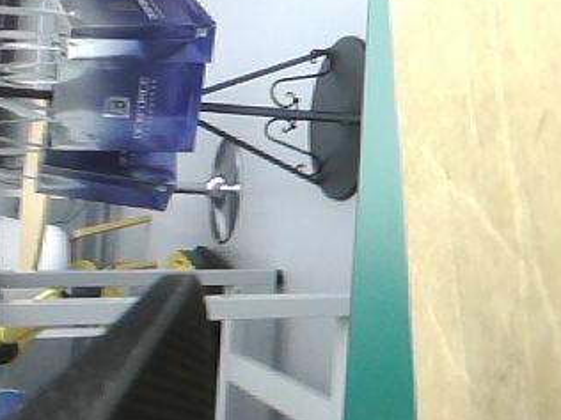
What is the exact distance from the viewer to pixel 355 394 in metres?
0.579

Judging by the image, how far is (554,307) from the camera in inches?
3.62

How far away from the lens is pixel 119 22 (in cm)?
358.0

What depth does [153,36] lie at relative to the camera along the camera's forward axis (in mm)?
3626

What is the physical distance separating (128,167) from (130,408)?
12.021 feet

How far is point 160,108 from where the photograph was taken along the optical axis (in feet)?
12.083

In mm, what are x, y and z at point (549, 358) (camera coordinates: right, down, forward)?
(28, 16, 93)

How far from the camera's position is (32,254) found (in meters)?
5.164

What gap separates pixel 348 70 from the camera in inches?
128.57

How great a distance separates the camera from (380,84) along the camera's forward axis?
548mm

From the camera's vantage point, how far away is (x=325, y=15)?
348.2 centimetres

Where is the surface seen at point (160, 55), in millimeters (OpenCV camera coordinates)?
(-495, -640, 3650)

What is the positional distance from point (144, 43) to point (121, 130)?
368mm

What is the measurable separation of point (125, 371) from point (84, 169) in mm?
3656

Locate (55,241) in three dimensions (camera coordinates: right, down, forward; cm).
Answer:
(-126.4, 16.7, 524.2)
